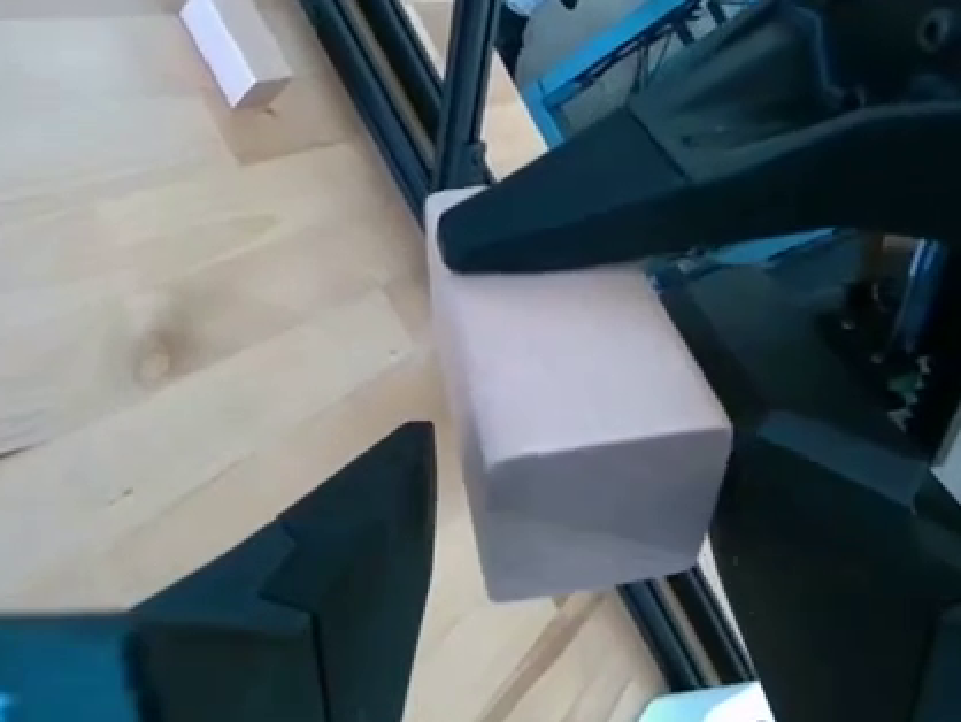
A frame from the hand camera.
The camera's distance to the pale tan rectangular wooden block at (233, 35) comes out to 16.2 inches.
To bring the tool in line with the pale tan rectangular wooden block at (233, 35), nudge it left.
